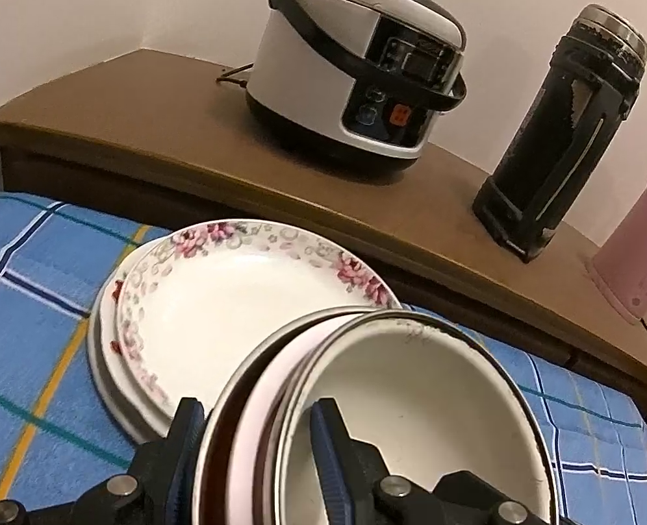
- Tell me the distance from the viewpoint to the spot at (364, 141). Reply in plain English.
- Estimated at 367mm.
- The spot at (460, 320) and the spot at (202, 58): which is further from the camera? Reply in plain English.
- The spot at (202, 58) is the more distant one.
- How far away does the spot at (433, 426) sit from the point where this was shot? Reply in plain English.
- The spot at (433, 426) sits about 131mm away.
